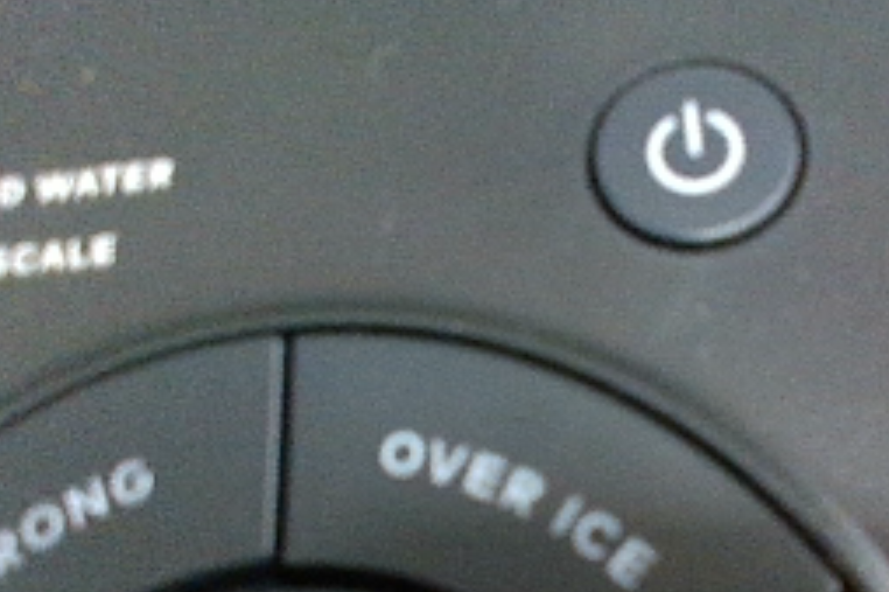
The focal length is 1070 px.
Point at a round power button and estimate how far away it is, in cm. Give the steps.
Location: (701, 145)
Edges: (593, 155), (799, 155)
Apparent span = 799 - 593 = 206 px
True span: about 1.2 cm
Depth = focal length * true span / apparent span = 1070 * 1.2 / 206 = 6.2 cm
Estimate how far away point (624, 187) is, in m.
0.062
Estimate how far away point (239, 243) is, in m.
0.064
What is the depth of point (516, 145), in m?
0.064
